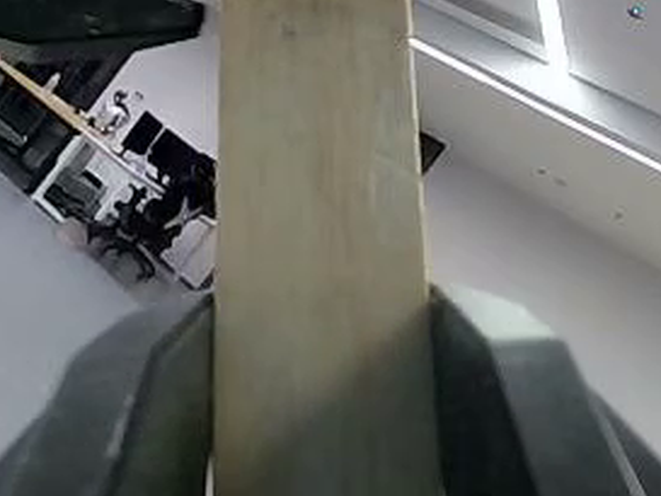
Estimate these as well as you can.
The point at (289,407) — depth? -> 9.6 cm
The point at (284,238) — depth? -> 10.2 cm
The point at (533,417) — depth? -> 6.9 cm
The point at (357,291) — depth? -> 10.0 cm
The point at (526,451) — depth? -> 6.5 cm
The point at (284,22) — depth? -> 11.0 cm
Compute the depth of the point at (311,347) in camera coordinates. -> 9.8 cm
Distance, the point at (533,417) to the point at (289,407)? -> 3.7 cm
